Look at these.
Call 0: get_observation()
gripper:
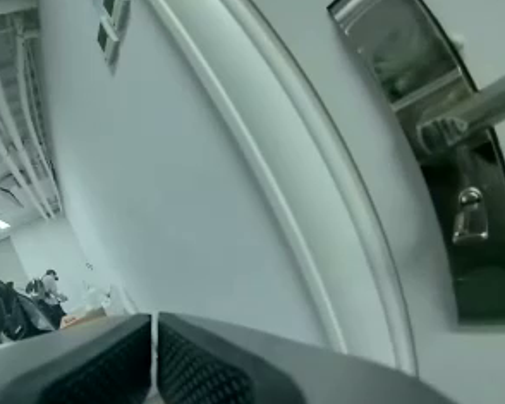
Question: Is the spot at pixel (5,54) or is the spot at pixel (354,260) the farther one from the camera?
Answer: spot at pixel (5,54)

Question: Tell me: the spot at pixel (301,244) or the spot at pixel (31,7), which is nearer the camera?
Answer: spot at pixel (301,244)

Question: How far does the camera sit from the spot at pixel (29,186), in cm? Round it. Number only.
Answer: 226

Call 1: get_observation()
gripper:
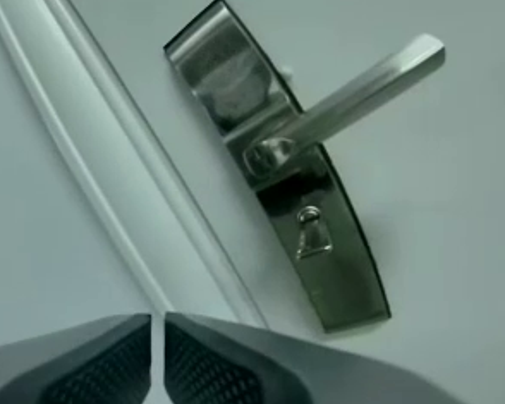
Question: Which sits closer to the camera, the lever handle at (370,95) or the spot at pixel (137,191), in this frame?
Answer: lever handle at (370,95)

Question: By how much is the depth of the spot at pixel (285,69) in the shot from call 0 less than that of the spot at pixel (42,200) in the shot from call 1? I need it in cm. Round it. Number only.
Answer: 5

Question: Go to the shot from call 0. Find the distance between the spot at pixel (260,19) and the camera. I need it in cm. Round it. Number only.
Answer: 25

